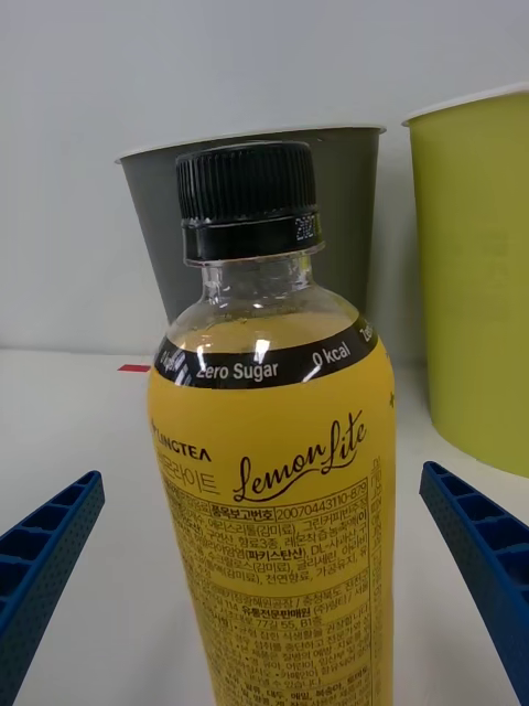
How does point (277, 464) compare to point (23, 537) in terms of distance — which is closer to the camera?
point (277, 464)

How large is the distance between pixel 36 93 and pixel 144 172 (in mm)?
312

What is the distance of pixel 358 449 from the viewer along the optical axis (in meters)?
0.091

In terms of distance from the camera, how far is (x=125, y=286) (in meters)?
0.552

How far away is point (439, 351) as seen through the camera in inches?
12.31

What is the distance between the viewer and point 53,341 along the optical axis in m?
0.632

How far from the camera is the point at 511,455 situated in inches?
11.25

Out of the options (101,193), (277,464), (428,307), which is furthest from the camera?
(101,193)

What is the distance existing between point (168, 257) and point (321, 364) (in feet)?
0.844

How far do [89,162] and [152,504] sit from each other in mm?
398

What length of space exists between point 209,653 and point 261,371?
92mm

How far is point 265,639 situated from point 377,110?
1.362ft

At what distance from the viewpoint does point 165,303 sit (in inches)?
14.10

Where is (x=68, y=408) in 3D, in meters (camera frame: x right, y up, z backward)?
(-0.206, -0.056, -0.464)

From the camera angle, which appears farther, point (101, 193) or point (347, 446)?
point (101, 193)

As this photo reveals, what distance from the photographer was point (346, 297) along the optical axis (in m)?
0.324

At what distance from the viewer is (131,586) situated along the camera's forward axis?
0.240 metres

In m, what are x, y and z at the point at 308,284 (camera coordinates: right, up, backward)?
(0.011, 0.016, -0.098)

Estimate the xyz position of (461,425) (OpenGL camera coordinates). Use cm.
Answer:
(14.6, -5.0, -31.3)

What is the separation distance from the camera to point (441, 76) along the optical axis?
1.178 feet

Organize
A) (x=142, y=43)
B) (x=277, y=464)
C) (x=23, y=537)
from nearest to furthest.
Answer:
(x=277, y=464)
(x=23, y=537)
(x=142, y=43)

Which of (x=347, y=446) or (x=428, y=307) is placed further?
(x=428, y=307)

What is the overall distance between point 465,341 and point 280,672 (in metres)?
0.234
